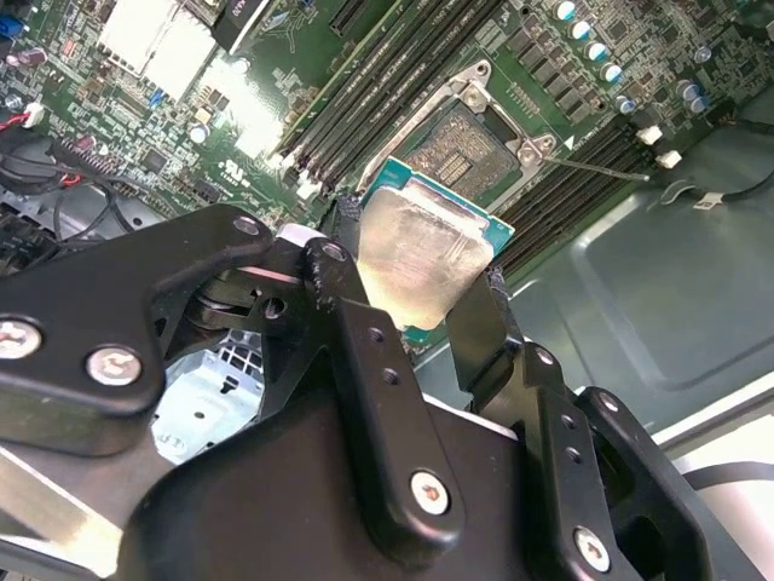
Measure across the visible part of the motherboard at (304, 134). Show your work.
True size ≈ 36.9 cm
Edge pixels: (50, 134), (704, 134)
Size in the image = 704 - 50 = 654 px
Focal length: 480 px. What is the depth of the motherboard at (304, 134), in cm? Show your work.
Distance from the camera = focal length * true size / size in the image = 480 * 36.9 / 654 = 27.1 cm
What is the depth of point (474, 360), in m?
0.13
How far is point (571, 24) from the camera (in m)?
0.23
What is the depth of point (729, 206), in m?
0.23
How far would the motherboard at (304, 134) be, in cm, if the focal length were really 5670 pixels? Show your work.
Distance from the camera = focal length * true size / size in the image = 5670 * 36.9 / 654 = 319.9 cm
